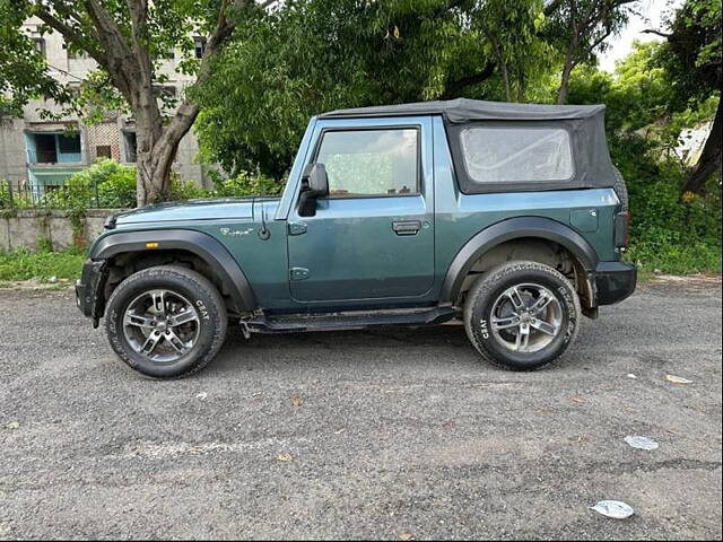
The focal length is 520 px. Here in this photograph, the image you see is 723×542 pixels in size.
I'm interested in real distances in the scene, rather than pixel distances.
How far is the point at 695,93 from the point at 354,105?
731 cm

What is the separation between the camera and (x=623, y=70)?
763 inches

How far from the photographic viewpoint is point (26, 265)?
851 centimetres

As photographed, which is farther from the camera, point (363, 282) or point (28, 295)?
point (28, 295)

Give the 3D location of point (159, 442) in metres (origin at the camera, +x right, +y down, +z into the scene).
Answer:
(-1.18, 1.00, 3.06)

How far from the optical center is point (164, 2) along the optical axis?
10023 mm

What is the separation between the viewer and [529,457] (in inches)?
111

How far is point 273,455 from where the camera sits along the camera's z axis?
2.88m

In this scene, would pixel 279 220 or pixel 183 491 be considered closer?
pixel 183 491

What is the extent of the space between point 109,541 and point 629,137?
11.8 meters

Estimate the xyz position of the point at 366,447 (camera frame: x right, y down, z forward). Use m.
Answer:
(0.03, 0.99, 2.95)

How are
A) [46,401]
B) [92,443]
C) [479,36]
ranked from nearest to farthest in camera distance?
1. [92,443]
2. [46,401]
3. [479,36]

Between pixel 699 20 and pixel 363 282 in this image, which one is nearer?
pixel 363 282

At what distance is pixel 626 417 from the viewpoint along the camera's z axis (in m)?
3.28

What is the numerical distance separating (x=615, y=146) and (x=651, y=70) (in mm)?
2559

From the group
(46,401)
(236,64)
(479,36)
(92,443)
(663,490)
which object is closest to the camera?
(663,490)

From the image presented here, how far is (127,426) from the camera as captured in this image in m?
3.27

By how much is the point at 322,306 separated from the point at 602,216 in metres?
2.27

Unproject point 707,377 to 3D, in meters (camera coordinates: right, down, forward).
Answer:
(2.35, 0.73, 3.56)

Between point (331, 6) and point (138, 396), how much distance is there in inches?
214

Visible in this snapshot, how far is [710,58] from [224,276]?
830 centimetres

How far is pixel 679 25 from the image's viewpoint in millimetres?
9195

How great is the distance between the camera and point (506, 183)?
405 centimetres
